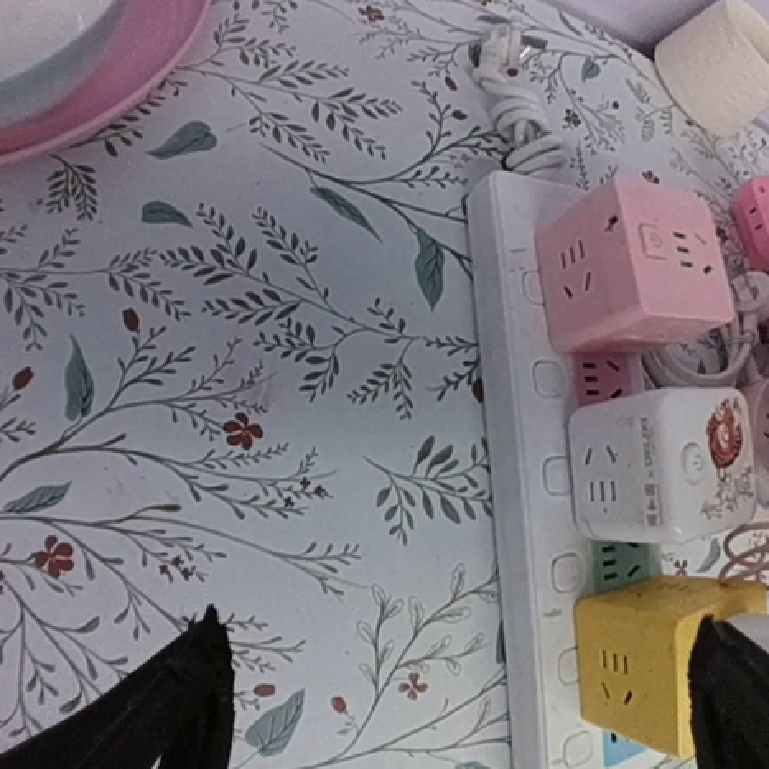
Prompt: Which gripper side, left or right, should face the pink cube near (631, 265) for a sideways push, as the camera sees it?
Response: Right.

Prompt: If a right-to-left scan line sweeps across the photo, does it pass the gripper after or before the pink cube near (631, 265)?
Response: After.

